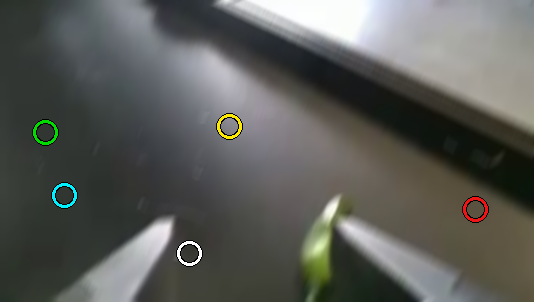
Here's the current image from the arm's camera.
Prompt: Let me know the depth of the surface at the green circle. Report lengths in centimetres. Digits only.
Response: 27.6

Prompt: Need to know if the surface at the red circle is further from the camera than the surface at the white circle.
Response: Yes

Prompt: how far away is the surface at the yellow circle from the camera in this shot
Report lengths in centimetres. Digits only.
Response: 29.0

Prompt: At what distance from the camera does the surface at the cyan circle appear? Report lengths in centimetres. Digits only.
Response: 23.6

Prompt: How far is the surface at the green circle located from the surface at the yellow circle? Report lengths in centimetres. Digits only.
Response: 11.1

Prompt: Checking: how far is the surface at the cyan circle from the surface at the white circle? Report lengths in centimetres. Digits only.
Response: 7.6

